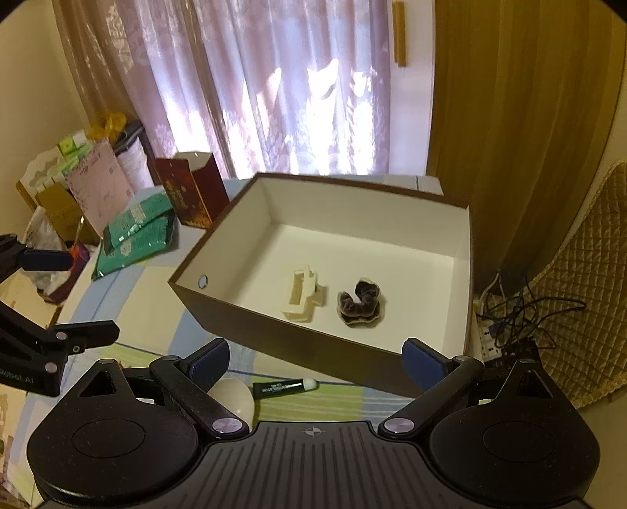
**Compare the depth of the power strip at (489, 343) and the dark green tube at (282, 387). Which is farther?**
the power strip

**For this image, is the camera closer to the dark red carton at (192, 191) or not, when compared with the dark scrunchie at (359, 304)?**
no

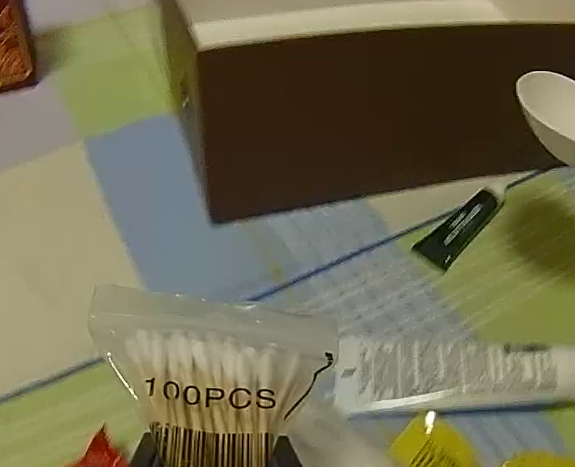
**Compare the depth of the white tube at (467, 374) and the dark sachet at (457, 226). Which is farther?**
the dark sachet

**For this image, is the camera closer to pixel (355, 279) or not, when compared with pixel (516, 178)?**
yes

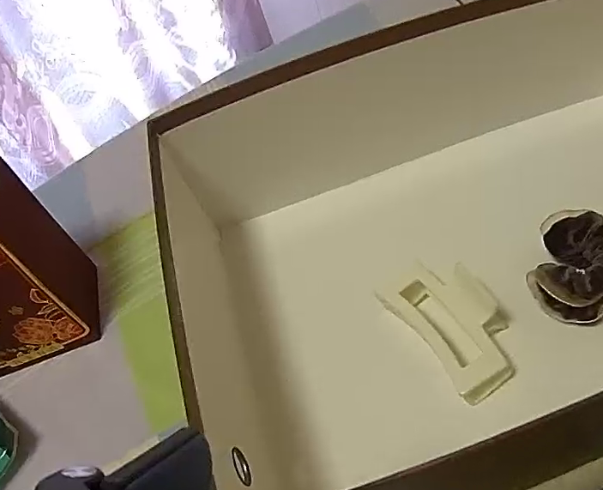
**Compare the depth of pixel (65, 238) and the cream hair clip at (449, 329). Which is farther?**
pixel (65, 238)

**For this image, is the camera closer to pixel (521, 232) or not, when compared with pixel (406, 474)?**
no

